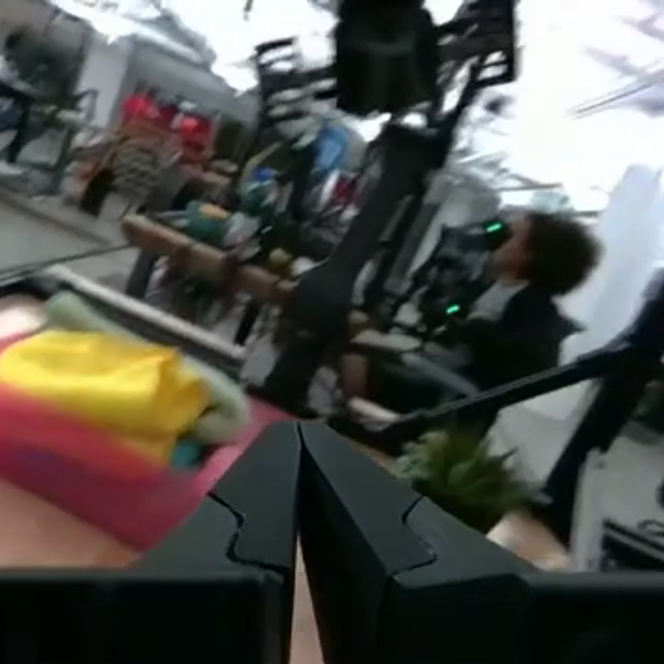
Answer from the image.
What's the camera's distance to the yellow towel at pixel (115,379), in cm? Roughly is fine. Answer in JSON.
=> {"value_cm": 41}
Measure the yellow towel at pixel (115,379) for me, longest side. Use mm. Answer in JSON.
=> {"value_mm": 141}
